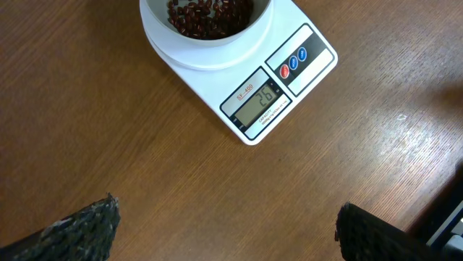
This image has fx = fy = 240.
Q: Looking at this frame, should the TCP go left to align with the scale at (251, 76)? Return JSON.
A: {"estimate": false}
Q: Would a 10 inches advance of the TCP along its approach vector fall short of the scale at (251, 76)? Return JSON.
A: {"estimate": false}
